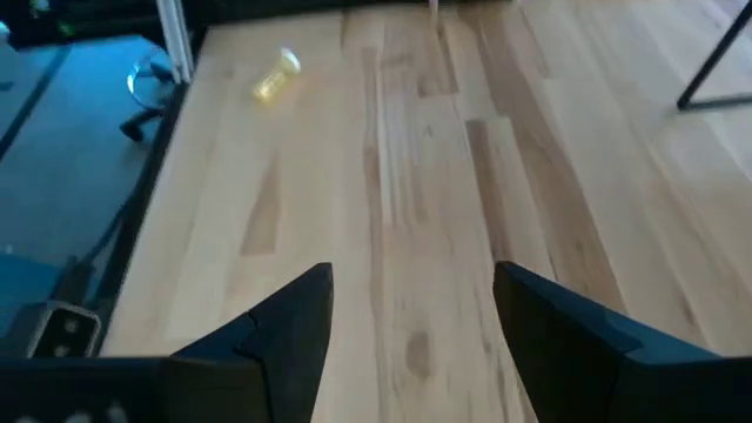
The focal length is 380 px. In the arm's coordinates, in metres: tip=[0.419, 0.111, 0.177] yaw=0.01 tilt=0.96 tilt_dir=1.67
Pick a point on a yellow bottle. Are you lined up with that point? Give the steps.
Yellow bottle: at (286, 69)
Spot straight below the gripper: (432, 387)
Error right in the image ≈ -0.143 m
Error up in the image ≈ 0.333 m
Image right, in the arm's axes = (cos(yaw), sin(yaw)) = (cos(0.01), sin(0.01)) = (1.000, 0.010)
Image up, in the arm's axes = (-sin(yaw), cos(yaw)) = (-0.010, 1.000)
Move = error right × image right + error up × image up = -0.143 × (1.000, 0.010) + 0.333 × (-0.010, 1.000) = (-0.146, 0.332) m
New position = tip + move = (0.419, 0.111) + (-0.146, 0.332) = (0.273, 0.443) m
Distance to move = √((-0.146)² + 0.332²) = 0.363 m
Lined up (within 0.02 m)? 0.363 ≥ 0.02, so no
